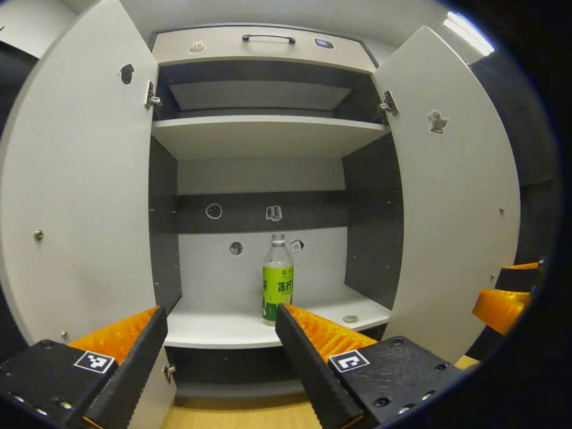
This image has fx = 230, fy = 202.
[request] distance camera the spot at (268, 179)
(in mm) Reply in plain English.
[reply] Depth: 582 millimeters.
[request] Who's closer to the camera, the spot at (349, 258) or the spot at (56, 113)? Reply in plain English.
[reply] The spot at (56, 113) is closest.
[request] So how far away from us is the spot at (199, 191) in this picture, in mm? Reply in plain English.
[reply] The depth is 534 millimeters.
